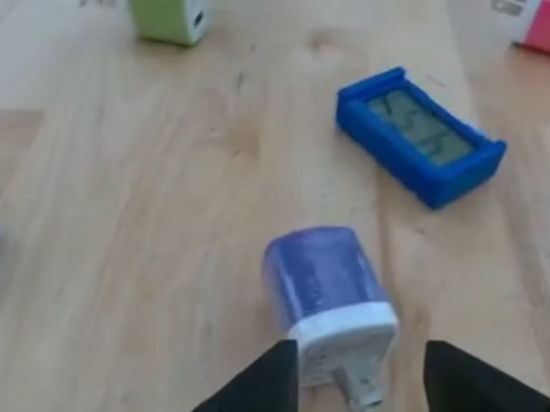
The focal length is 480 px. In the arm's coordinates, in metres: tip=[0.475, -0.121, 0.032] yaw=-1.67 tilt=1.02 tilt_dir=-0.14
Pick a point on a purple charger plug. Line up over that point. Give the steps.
Purple charger plug: pixel (330, 314)
Going straight down, the gripper lands at: (346, 408)
Gap right in the picture ~ -0.006 m
Gap up in the picture ~ 0.012 m
Picture right, in the arm's axes = (cos(yaw), sin(yaw)) = (cos(-1.67), sin(-1.67)) = (-0.099, -0.995)
Picture up, in the arm's axes = (-sin(yaw), cos(yaw)) = (0.995, -0.099)
Move = gap right * picture right + gap up * picture up = -0.006 * (-0.099, -0.995) + 0.012 * (0.995, -0.099) = (0.013, 0.005) m
Goal = tip + move = (0.475, -0.121) + (0.013, 0.005) = (0.488, -0.116) m
Distance to move = sqrt(0.013**2 + 0.005**2) = 0.014 m
Lined up already (within 0.02 m)? 0.014 < 0.02, so yes
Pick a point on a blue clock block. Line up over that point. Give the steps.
Blue clock block: pixel (419, 136)
Going straight down, the gripper lands at: (346, 408)
Gap right in the picture ~ 0.030 m
Gap up in the picture ~ 0.102 m
Picture right, in the arm's axes = (cos(yaw), sin(yaw)) = (cos(-1.67), sin(-1.67)) = (-0.099, -0.995)
Picture up, in the arm's axes = (-sin(yaw), cos(yaw)) = (0.995, -0.099)
Move = gap right * picture right + gap up * picture up = 0.030 * (-0.099, -0.995) + 0.102 * (0.995, -0.099) = (0.099, -0.040) m
Goal = tip + move = (0.475, -0.121) + (0.099, -0.040) = (0.574, -0.161) m
Distance to move = sqrt(0.099**2 + (-0.040)**2) = 0.107 m
Lined up already (within 0.02 m)? 0.107 >= 0.02, so no
